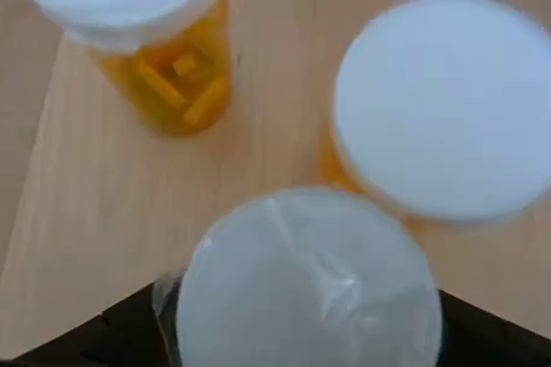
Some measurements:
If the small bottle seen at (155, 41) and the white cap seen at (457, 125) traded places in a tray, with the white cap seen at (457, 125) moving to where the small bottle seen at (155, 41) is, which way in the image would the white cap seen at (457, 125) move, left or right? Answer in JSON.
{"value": "left"}
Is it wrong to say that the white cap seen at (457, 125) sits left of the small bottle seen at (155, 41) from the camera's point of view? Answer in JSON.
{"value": "yes"}
